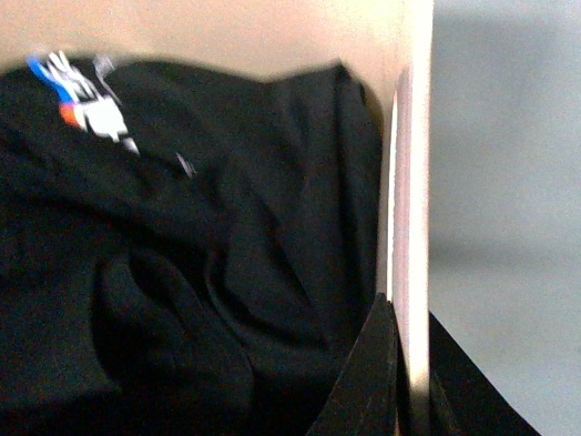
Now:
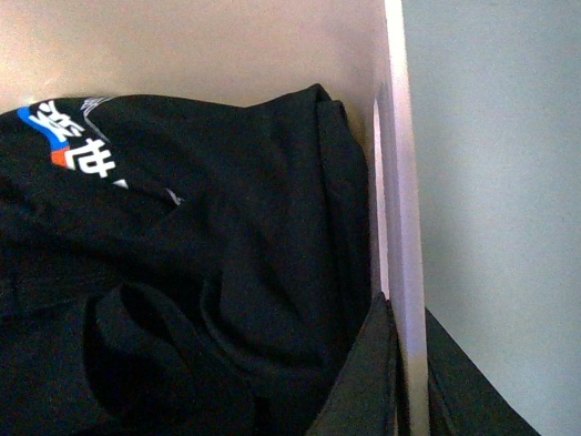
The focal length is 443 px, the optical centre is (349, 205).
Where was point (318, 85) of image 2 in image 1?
[340, 64]
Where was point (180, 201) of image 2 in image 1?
[191, 171]
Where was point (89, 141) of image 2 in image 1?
[100, 99]
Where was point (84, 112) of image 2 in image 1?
[100, 73]
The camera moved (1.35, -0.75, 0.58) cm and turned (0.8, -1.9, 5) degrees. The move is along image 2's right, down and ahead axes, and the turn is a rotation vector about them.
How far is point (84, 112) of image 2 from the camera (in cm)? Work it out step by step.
Same point in image 1: (100, 73)
Lens distortion: small
Without the rotation = (100, 73) rotated by (-0.8, 1.9, -5) degrees = (110, 103)
Parallax in x = 110 - 84 = 26 px
Pixels from centre = 110 - 349 = -239 px
Depth = (focal length * move right - pixels from centre * move ahead) / parallax = (443 * 1.35 - (-239) * 0.58) / 26 = (598.05 - (-138.62)) / 26 = 736.67 / 26 = 28.3 cm
